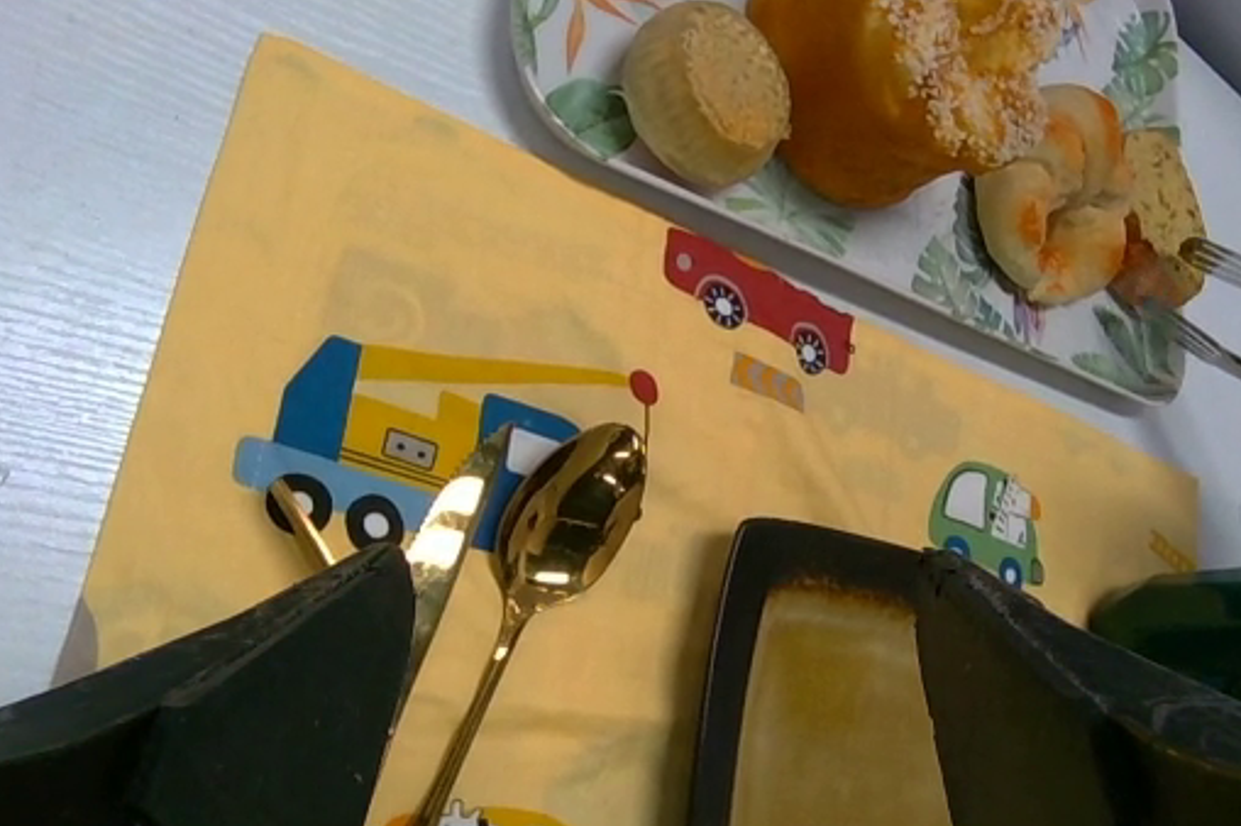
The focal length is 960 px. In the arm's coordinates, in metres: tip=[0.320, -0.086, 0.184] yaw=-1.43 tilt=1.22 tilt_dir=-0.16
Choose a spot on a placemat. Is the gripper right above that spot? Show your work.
Placemat: at (401, 287)
Spot straight below the gripper: (322, 620)
Error right in the picture ~ 0.014 m
Error up in the picture ~ 0.106 m
Picture right, in the arm's axes = (cos(yaw), sin(yaw)) = (cos(-1.43), sin(-1.43)) = (0.140, -0.990)
Picture up, in the arm's axes = (-sin(yaw), cos(yaw)) = (0.990, 0.140)
Move = error right * picture right + error up * picture up = 0.014 * (0.140, -0.990) + 0.106 * (0.990, 0.140) = (0.107, 0.001) m
Target = tip + move = (0.320, -0.086) + (0.107, 0.001) = (0.427, -0.085) m
Distance to move = sqrt(0.107**2 + 0.001**2) = 0.107 m
Lined up (within 0.02 m)? 0.107 >= 0.02, so no
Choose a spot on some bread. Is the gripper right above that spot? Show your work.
Bread: at (900, 18)
Spot straight below the gripper: (322, 620)
Error right in the picture ~ 0.152 m
Error up in the picture ~ 0.214 m
Picture right, in the arm's axes = (cos(yaw), sin(yaw)) = (cos(-1.43), sin(-1.43)) = (0.140, -0.990)
Picture up, in the arm's axes = (-sin(yaw), cos(yaw)) = (0.990, 0.140)
Move = error right * picture right + error up * picture up = 0.152 * (0.140, -0.990) + 0.214 * (0.990, 0.140) = (0.233, -0.121) m
Target = tip + move = (0.320, -0.086) + (0.233, -0.121) = (0.553, -0.207) m
Distance to move = sqrt(0.233**2 + (-0.121)**2) = 0.263 m
Lined up (within 0.02 m)? 0.263 >= 0.02, so no
